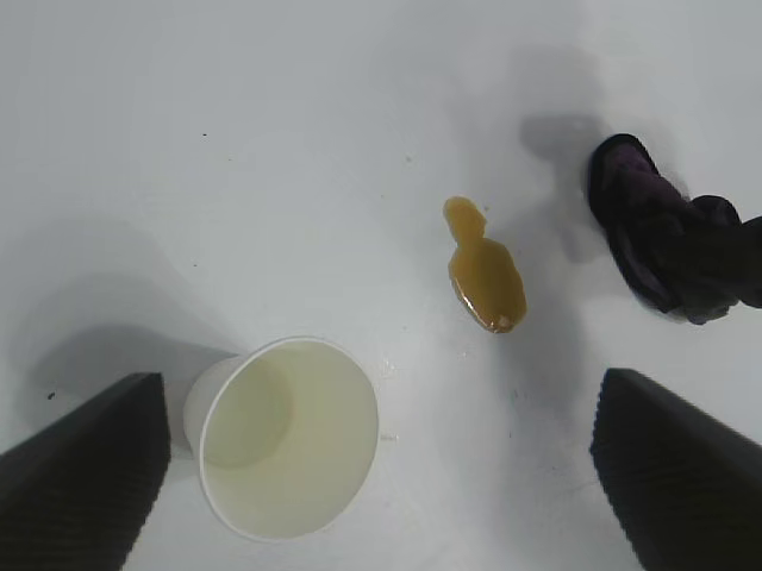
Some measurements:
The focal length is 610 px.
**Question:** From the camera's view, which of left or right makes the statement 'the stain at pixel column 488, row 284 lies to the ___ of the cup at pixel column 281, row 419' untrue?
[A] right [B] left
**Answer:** B

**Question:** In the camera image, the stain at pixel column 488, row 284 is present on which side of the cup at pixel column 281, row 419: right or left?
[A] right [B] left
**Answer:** A

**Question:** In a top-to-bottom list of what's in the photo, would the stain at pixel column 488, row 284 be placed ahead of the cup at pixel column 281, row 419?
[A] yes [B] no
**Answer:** A

